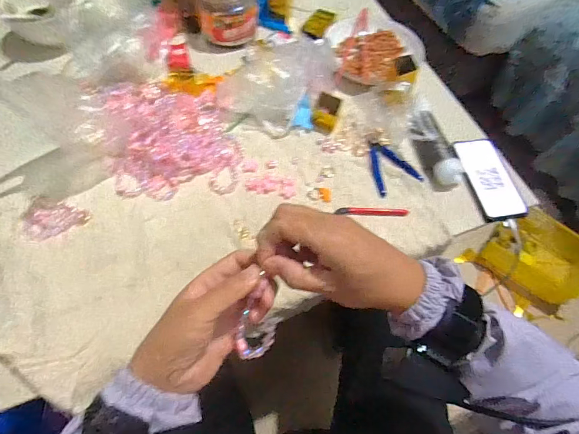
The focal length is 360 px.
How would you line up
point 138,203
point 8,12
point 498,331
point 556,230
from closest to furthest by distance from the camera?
point 498,331 → point 138,203 → point 8,12 → point 556,230

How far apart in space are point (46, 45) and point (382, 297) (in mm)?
801

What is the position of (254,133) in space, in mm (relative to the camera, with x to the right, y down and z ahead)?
(-57, -141, 628)

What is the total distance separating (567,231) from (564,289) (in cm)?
16.2

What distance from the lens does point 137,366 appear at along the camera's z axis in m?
0.281

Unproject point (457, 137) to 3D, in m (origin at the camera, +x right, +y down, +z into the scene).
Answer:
(0.285, -0.133, 0.591)

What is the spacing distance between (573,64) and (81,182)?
1.161 meters

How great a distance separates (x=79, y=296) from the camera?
1.590 feet

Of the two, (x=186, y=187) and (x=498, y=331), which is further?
(x=186, y=187)

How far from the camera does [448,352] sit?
0.918 ft

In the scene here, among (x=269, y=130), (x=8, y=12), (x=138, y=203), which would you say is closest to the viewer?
(x=138, y=203)

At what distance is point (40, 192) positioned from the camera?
0.561 metres

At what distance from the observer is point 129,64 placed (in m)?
0.665

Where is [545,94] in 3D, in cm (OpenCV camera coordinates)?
(74.0, -35.1, 99.1)

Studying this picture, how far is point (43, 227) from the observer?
527 mm

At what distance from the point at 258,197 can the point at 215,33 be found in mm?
367

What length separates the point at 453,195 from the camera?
55.5cm

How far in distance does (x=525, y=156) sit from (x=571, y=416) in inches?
41.33

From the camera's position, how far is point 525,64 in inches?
41.23

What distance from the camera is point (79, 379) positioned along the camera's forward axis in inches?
16.98

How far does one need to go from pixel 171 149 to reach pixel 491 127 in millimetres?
1101

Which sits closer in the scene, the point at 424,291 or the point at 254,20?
the point at 424,291
